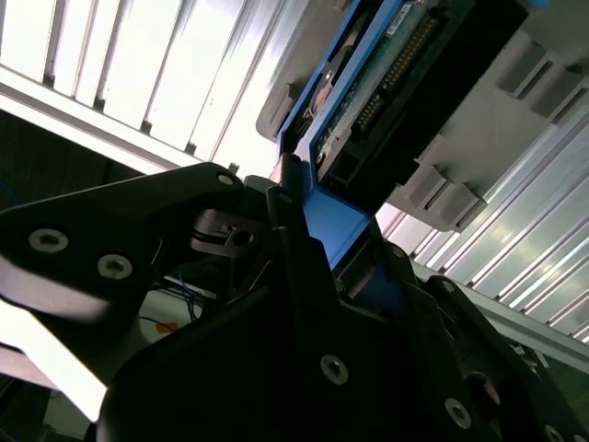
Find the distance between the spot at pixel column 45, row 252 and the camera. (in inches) Approx. 2.6 in
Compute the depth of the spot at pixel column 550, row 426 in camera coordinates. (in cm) Approx. 8.2 cm
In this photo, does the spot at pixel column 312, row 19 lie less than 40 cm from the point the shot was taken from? Yes
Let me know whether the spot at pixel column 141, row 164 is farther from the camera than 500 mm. No
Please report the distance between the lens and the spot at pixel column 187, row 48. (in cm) Approx. 27.3 cm
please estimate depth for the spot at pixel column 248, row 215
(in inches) Approx. 4.4 in
